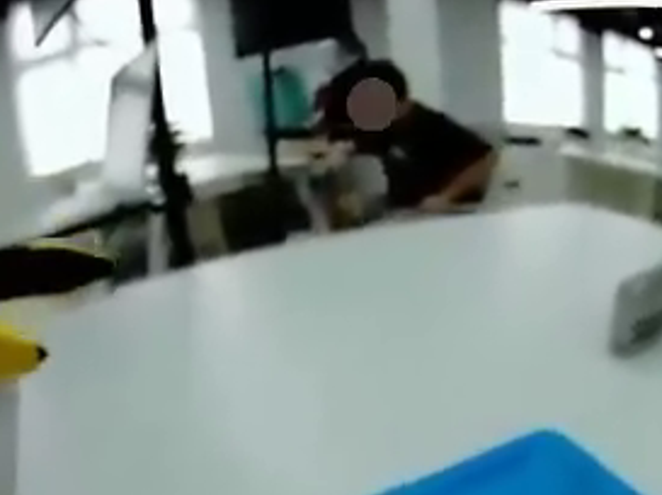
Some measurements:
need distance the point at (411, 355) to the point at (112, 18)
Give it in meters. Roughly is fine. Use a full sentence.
The straight-line distance between the point at (411, 355) and the point at (112, 18) is 4.26 metres.

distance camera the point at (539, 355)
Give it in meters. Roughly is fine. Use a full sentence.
From where the picture was taken, the point at (539, 355) is about 0.42 metres away.

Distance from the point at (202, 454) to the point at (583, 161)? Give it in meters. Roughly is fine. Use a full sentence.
Between the point at (583, 161) and the point at (202, 454), the distance is 3.26 metres.

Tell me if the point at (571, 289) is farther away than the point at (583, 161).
no

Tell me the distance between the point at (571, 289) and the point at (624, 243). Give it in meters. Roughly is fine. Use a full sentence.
From the point at (571, 289) to the point at (624, 243) it is 0.32 metres.

